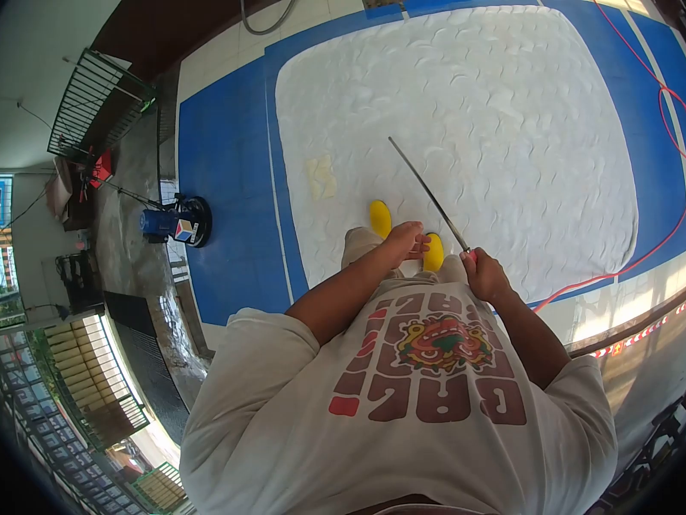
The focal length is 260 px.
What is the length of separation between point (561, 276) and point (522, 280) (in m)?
0.23

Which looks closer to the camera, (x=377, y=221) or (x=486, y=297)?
(x=486, y=297)

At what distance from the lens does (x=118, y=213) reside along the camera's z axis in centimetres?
227.0

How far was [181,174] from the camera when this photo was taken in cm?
179.4

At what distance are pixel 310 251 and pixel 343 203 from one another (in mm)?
345

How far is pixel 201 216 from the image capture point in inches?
66.31

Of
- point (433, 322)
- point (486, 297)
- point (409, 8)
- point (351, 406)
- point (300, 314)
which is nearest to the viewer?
point (351, 406)

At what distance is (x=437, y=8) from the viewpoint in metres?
0.94

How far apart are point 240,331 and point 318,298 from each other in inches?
4.97

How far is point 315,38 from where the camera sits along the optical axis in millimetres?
1215

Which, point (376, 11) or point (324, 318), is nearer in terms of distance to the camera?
point (324, 318)

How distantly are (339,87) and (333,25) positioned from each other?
0.49m

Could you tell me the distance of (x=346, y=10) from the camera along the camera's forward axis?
1.10 metres

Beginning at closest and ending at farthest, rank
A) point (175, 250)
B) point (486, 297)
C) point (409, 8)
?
point (486, 297) < point (409, 8) < point (175, 250)

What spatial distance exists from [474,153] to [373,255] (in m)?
0.95

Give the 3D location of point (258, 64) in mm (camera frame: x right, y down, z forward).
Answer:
(-598, -1292, 1374)

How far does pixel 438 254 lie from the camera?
1186 millimetres

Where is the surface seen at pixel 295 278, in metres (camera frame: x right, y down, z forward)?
(-0.287, 0.133, 1.573)

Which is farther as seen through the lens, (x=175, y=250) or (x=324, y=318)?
(x=175, y=250)

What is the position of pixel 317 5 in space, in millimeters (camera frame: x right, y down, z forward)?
(-187, -1670, 1151)

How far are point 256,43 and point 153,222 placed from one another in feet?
4.75

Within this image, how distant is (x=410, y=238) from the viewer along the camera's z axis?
527 mm

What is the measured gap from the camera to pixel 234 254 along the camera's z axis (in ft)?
5.62
